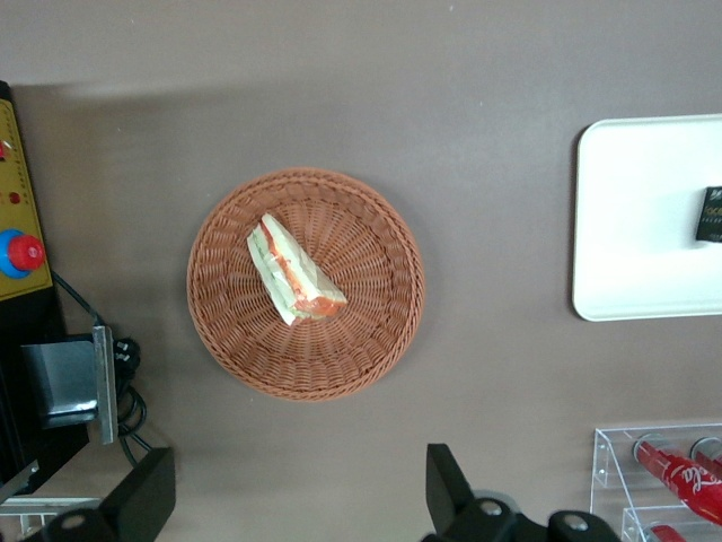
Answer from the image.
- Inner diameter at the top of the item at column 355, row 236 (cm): 27.5 cm
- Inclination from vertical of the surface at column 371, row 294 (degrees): 87 degrees
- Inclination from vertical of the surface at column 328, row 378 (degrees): 39 degrees
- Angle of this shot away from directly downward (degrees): 10 degrees
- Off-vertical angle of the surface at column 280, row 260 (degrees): 49 degrees
